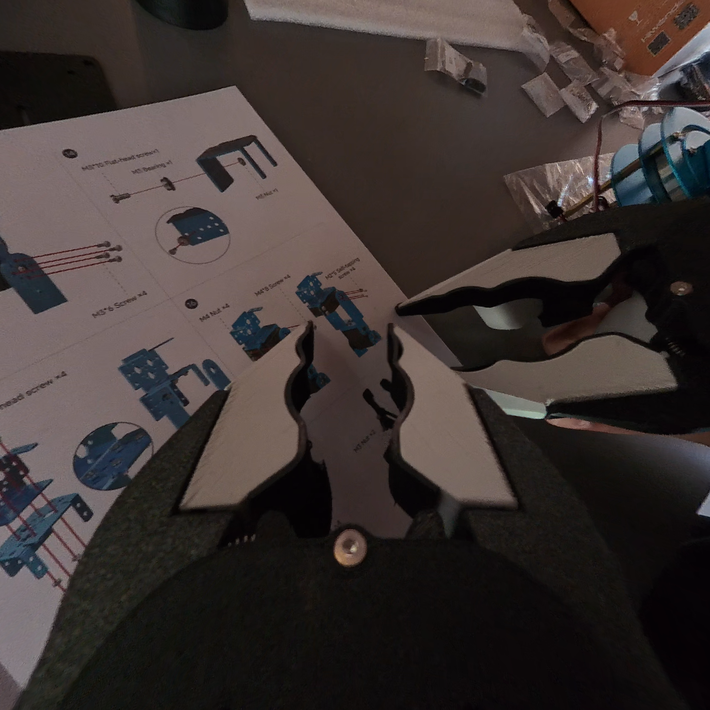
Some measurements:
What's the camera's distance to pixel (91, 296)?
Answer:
12.6 centimetres.
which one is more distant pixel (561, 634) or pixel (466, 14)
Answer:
pixel (466, 14)
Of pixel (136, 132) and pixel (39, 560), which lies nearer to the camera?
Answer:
Pixel (39, 560) is nearer the lens.
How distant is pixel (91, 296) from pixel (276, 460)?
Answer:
About 11.9 centimetres apart.
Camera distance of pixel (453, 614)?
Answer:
4.4 centimetres from the camera.
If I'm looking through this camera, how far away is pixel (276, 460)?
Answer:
Depth: 7.1 centimetres.
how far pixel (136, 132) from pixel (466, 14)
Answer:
Just about 33.4 centimetres.
